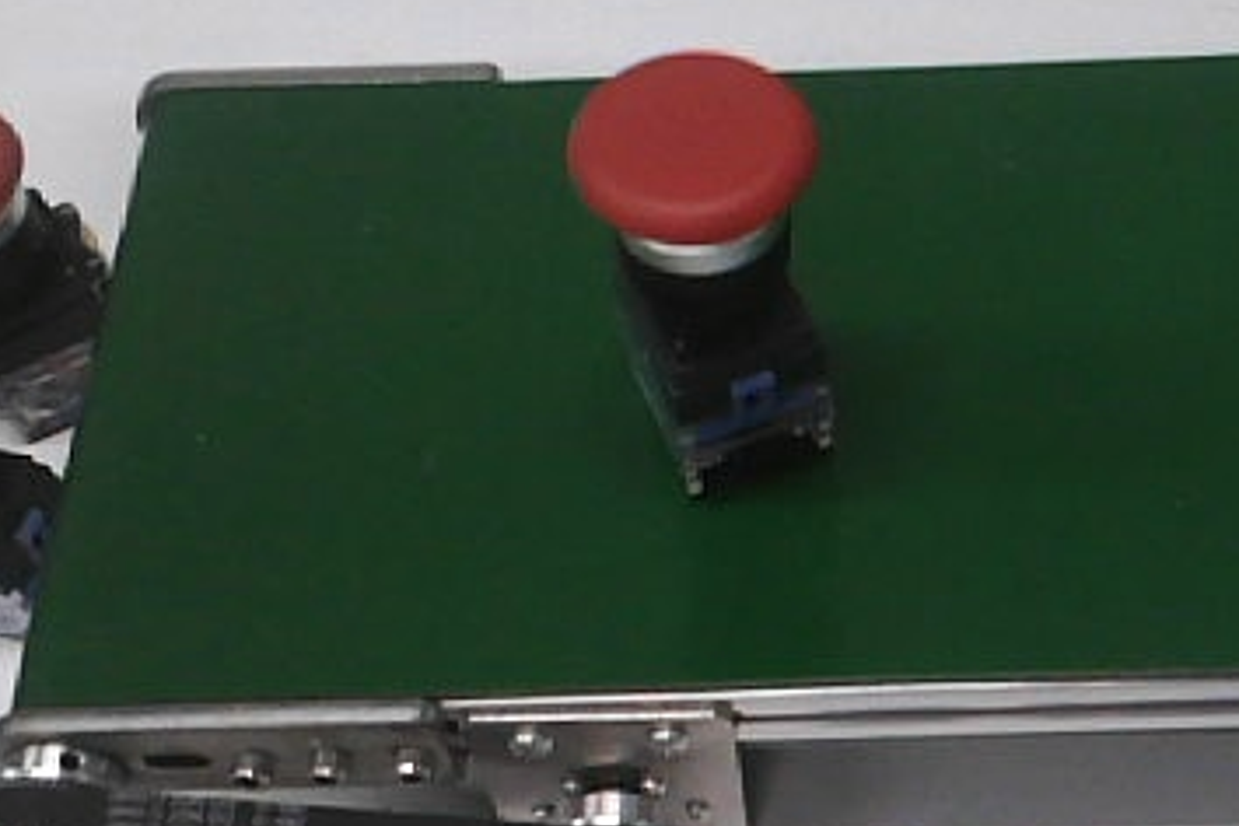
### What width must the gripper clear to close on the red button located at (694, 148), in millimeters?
38 millimeters

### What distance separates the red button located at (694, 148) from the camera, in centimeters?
26.3 centimeters

